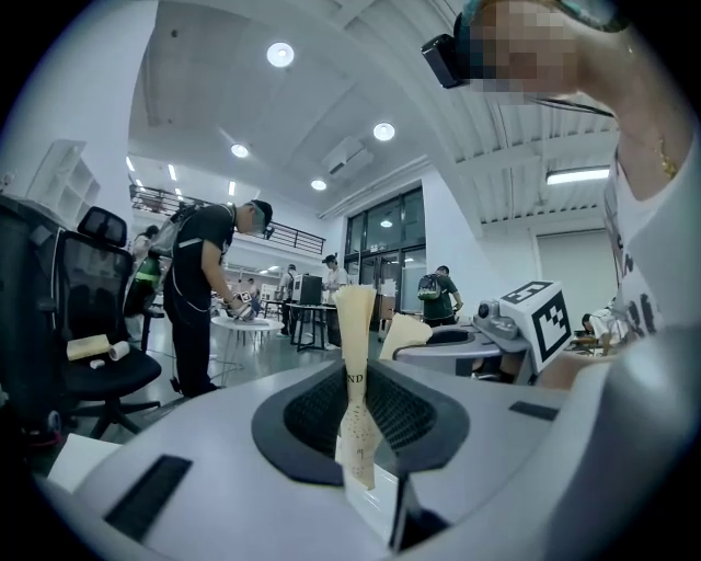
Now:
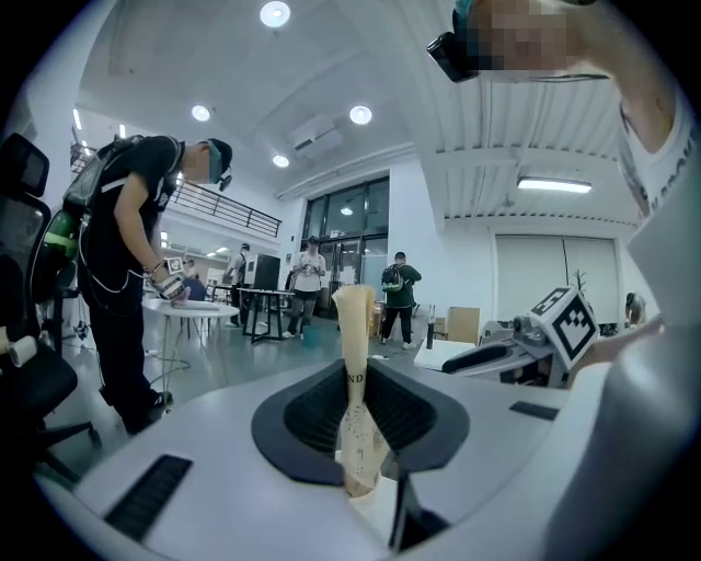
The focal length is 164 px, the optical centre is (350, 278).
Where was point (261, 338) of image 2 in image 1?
[306, 347]
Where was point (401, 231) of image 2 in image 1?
[438, 241]
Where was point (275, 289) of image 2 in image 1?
[318, 304]
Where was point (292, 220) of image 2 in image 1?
[335, 238]
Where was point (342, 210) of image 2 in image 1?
[381, 223]
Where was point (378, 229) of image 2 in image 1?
[416, 240]
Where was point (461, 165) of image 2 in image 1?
[485, 170]
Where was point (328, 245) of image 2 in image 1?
[369, 260]
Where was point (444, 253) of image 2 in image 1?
[484, 261]
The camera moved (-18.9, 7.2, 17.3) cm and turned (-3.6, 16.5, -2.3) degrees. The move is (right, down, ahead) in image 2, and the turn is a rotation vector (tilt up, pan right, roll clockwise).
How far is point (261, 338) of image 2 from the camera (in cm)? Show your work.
Match in image 1: (306, 347)
Lens distortion: too large to triangulate
Depth ≈ 213.0 cm
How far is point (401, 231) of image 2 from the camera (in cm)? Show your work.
Match in image 1: (438, 241)
Lens distortion: too large to triangulate
Depth ≈ 362.5 cm
